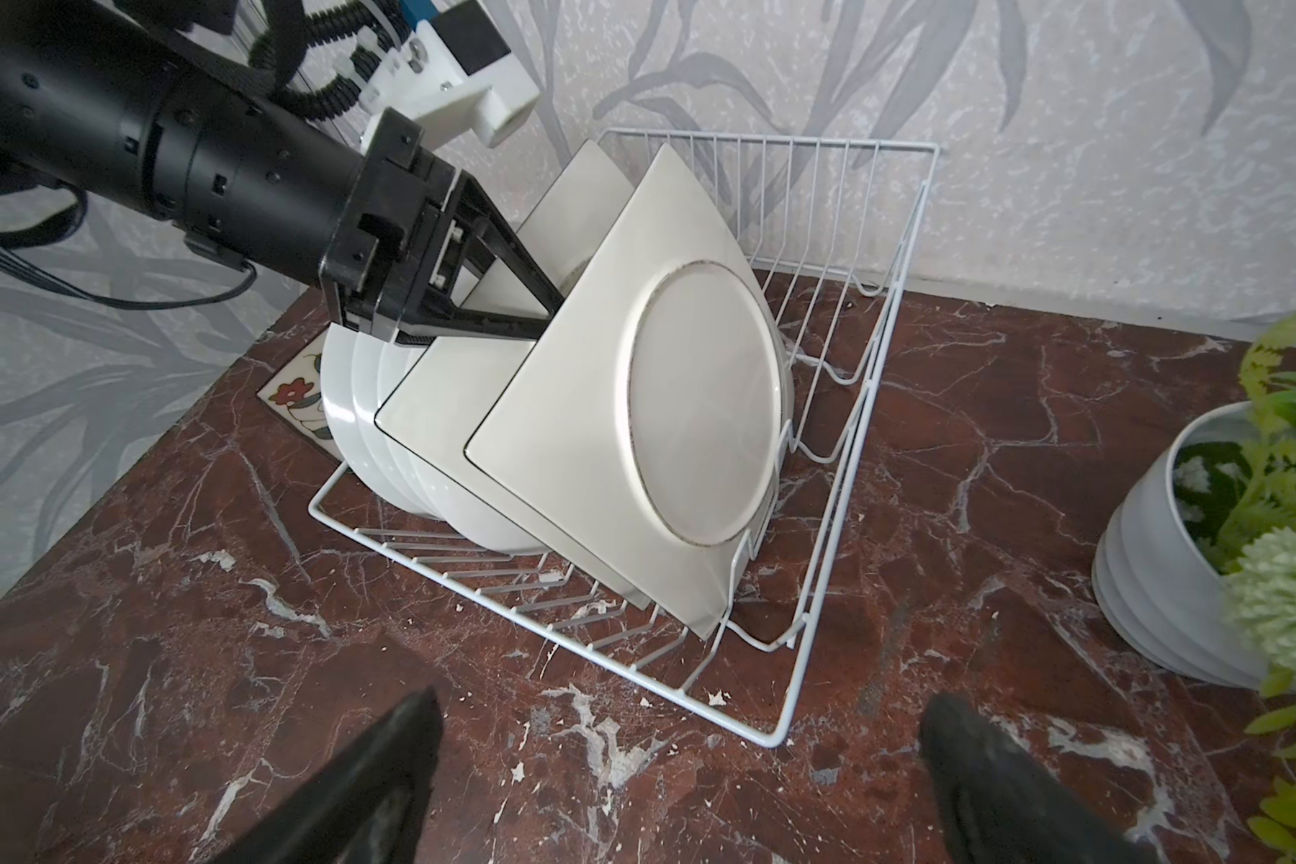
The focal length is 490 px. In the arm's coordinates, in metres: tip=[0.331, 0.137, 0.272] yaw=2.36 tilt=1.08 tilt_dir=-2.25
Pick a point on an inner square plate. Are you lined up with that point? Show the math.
Inner square plate: at (441, 397)
Spot straight below the gripper: (746, 769)
Gap right in the picture ≈ -0.118 m
Gap up in the picture ≈ 0.133 m
Picture right, in the arm's axes = (cos(yaw), sin(yaw)) = (cos(2.36), sin(2.36)) = (-0.710, 0.704)
Picture up, in the arm's axes = (-sin(yaw), cos(yaw)) = (-0.704, -0.710)
Move = gap right × picture right + gap up × picture up = -0.118 × (-0.710, 0.704) + 0.133 × (-0.704, -0.710) = (-0.010, -0.178) m
Goal = tip + move = (0.331, 0.137) + (-0.010, -0.178) = (0.321, -0.041) m
Distance to move = √((-0.010)² + (-0.178)²) = 0.178 m
Lined up (within 0.02 m)? 0.178 ≥ 0.02, so no
